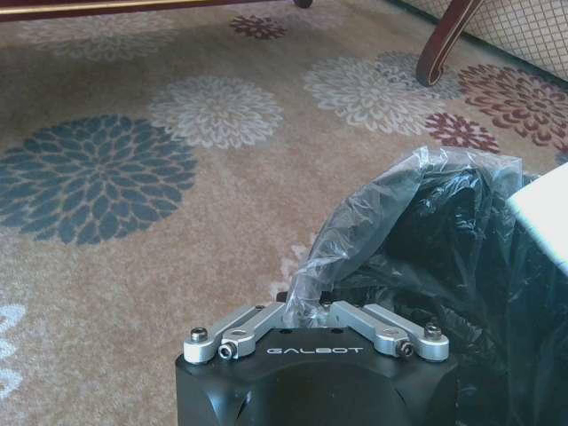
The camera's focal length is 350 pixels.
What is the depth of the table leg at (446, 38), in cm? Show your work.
Actual span ≈ 7.7 cm
Edge pixels: (433, 31), (454, 43)
Span in the image = √((454 - 433)² + (43 - 31)²) = 24 px
Distance = focal length × actual span / span in the image = 350 × 7.7 / 24 = 112.3 cm
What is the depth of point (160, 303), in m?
0.532
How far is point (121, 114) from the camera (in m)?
0.822
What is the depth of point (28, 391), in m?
0.432
